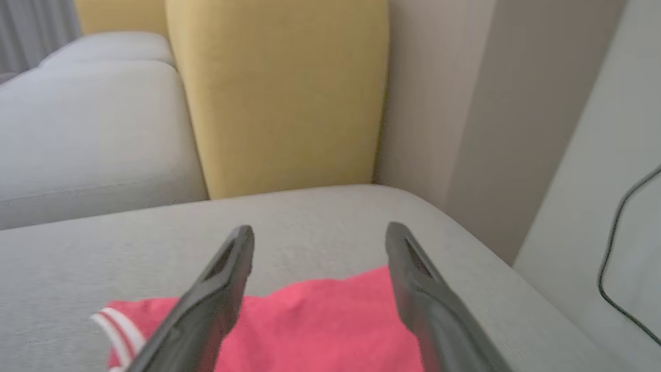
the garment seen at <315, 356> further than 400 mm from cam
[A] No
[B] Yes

A

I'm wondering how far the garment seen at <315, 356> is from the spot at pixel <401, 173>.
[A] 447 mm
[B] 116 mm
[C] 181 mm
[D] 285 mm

A

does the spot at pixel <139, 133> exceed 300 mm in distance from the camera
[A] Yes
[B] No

A

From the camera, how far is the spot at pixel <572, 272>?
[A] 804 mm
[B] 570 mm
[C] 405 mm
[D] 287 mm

B

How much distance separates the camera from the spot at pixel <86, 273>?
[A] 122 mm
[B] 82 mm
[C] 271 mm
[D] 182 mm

C

